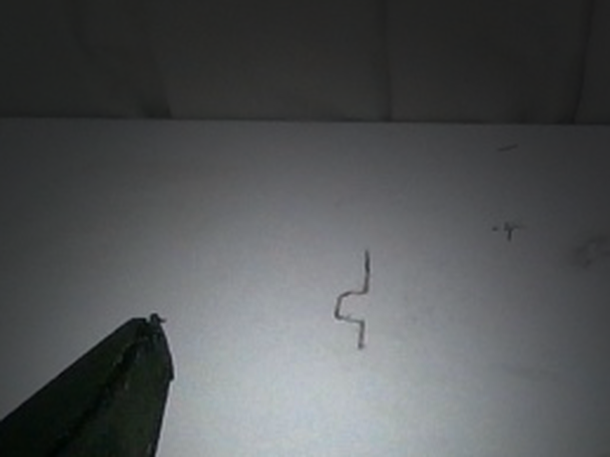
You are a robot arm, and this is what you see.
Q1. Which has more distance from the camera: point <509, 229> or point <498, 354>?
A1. Point <509, 229>.

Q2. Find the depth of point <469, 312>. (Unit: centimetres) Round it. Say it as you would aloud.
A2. Forty-six centimetres.

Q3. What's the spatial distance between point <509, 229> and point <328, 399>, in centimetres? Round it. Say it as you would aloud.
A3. Fifteen centimetres.

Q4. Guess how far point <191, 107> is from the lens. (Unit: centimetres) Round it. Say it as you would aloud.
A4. Sixty-one centimetres.

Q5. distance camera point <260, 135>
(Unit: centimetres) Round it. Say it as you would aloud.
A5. Sixty-one centimetres.

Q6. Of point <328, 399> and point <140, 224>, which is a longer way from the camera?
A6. Point <140, 224>.

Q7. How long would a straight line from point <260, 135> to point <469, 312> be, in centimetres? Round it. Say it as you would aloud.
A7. Twenty-one centimetres.

